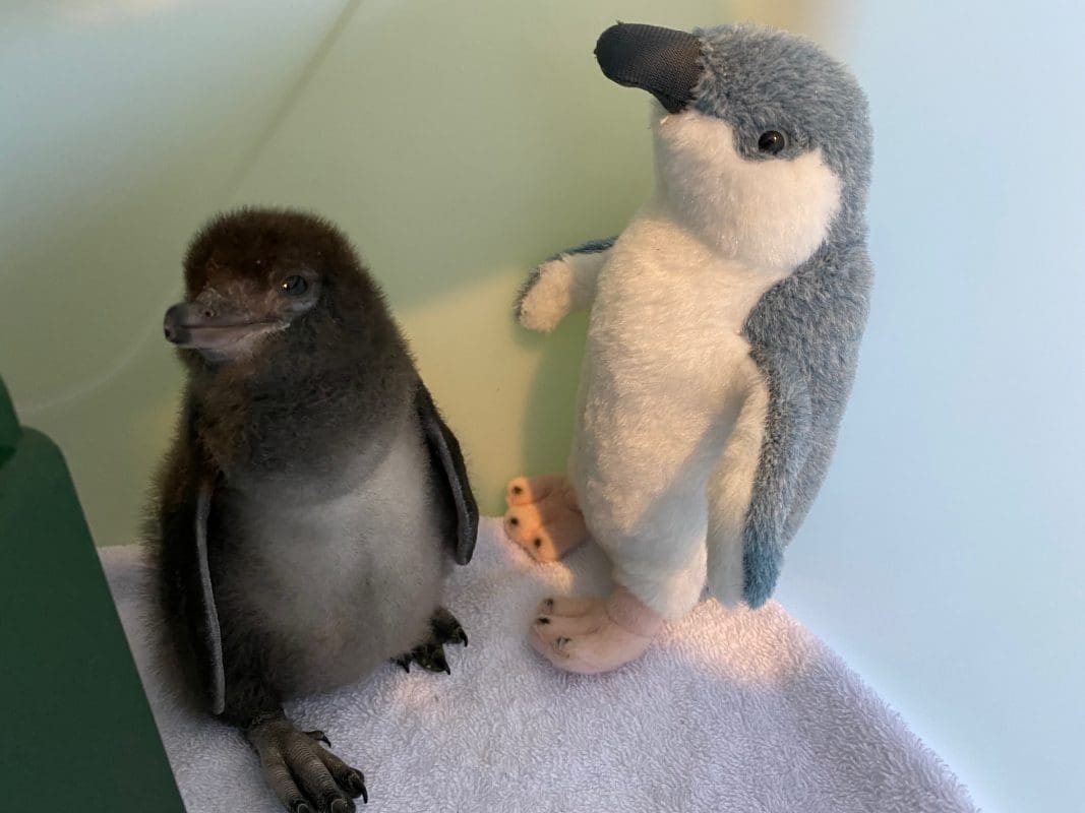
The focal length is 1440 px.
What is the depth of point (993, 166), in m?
0.71
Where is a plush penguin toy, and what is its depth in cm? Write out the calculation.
Location: (706, 336)
Opposite edges: (622, 662), (779, 33)
Apparent size = sqrt((779 - 622)^2 + (662 - 33)^2) = 648 px
True size: about 28.0 cm
Distance = focal length * true size / apparent size = 1440 * 28.0 / 648 = 62.2 cm
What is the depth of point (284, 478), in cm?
58.9
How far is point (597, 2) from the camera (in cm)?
73.4
